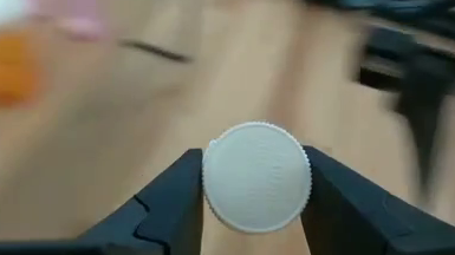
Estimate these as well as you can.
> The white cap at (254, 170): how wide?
roughly 0.025 m
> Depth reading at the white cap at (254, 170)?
roughly 0.091 m
